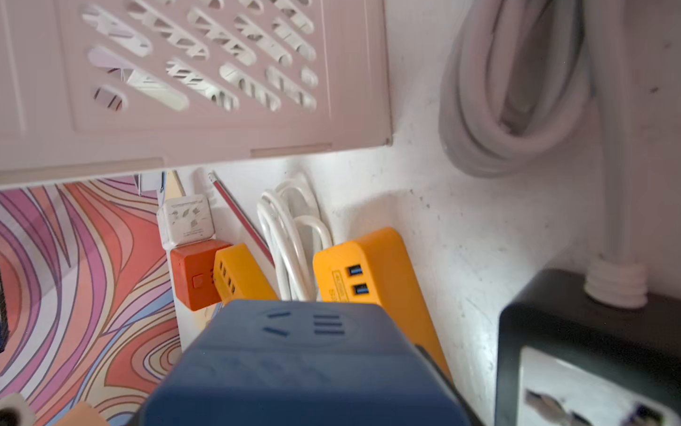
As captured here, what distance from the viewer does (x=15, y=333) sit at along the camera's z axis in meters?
0.53

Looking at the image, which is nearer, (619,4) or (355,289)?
(619,4)

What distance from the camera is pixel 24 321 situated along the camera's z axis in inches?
21.03

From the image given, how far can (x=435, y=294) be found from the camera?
178 millimetres

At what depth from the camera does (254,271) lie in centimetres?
32.1

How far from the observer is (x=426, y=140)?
0.544ft

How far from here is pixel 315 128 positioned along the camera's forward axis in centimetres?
14.1

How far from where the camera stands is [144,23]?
0.09 m

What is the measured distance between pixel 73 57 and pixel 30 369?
74.8 centimetres

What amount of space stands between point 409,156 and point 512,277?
0.07 metres

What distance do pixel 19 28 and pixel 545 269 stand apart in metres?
0.19

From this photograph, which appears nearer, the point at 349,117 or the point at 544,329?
the point at 544,329

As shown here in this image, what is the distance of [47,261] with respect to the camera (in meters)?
0.56

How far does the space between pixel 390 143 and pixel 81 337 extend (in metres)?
0.74

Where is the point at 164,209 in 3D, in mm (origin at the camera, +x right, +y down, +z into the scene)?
(-223, -5, 375)

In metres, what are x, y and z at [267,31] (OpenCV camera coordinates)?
(-0.030, -0.069, 0.121)

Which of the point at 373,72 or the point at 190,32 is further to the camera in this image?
the point at 373,72

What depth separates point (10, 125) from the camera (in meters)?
0.07

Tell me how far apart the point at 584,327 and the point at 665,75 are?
75 millimetres

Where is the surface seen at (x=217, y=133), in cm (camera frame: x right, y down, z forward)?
(-4.6, -2.8, 11.0)

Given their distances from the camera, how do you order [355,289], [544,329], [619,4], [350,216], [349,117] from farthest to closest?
1. [350,216]
2. [355,289]
3. [349,117]
4. [544,329]
5. [619,4]

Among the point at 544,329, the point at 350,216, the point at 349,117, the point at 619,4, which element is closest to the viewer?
the point at 619,4

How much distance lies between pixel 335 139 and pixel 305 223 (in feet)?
0.29
